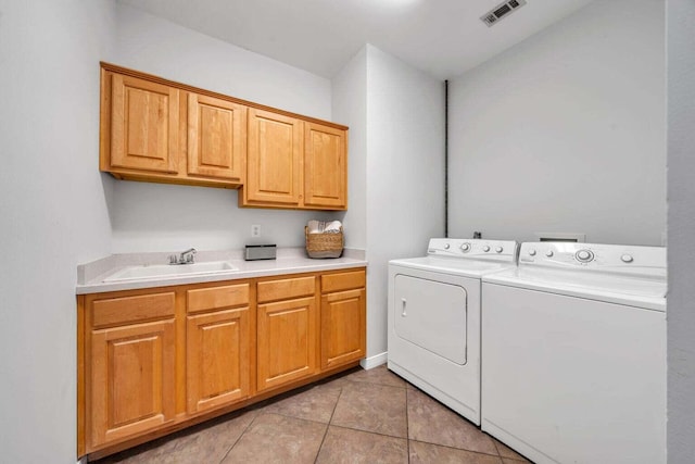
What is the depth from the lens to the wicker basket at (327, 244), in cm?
222.9
